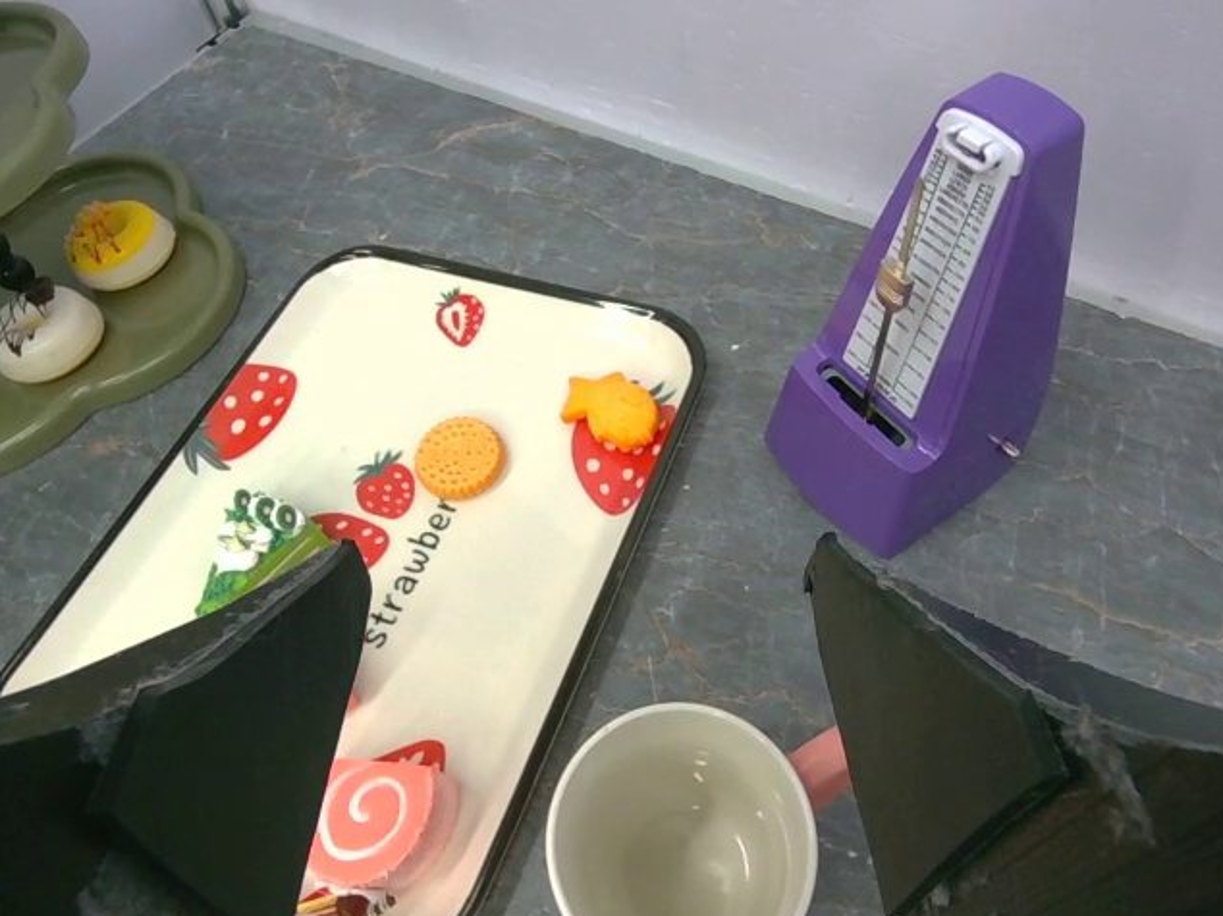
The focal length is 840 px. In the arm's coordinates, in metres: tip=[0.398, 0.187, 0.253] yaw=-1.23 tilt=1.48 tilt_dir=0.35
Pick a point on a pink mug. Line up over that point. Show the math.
Pink mug: pixel (681, 814)
Going straight down, the gripper lands at: (634, 775)
Gap right in the image ≈ 0.016 m
Gap up in the image ≈ -0.006 m
Image right, in the arm's axes = (cos(yaw), sin(yaw)) = (cos(-1.23), sin(-1.23)) = (0.334, -0.942)
Image up, in the arm's axes = (-sin(yaw), cos(yaw)) = (0.942, 0.334)
Move = gap right * image right + gap up * image up = 0.016 * (0.334, -0.942) + (-0.006) * (0.942, 0.334) = (0.000, -0.017) m
Goal = tip + move = (0.398, 0.187) + (0.000, -0.017) = (0.398, 0.170) m
Distance to move = sqrt(0.000^2 + (-0.017)^2) = 0.017 m
Already lined up (within 0.02 m)? 0.017 < 0.02, so yes
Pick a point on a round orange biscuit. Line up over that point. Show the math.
Round orange biscuit: pixel (460, 448)
Going straight down, the gripper lands at: (634, 775)
Gap right in the image ≈ -0.092 m
Gap up in the image ≈ 0.186 m
Image right, in the arm's axes = (cos(yaw), sin(yaw)) = (cos(-1.23), sin(-1.23)) = (0.334, -0.942)
Image up, in the arm's axes = (-sin(yaw), cos(yaw)) = (0.942, 0.334)
Move = gap right * image right + gap up * image up = -0.092 * (0.334, -0.942) + 0.186 * (0.942, 0.334) = (0.144, 0.149) m
Goal = tip + move = (0.398, 0.187) + (0.144, 0.149) = (0.542, 0.336) m
Distance to move = sqrt(0.144^2 + 0.149^2) = 0.207 m
Already lined up (within 0.02 m)? 0.207 >= 0.02, so no
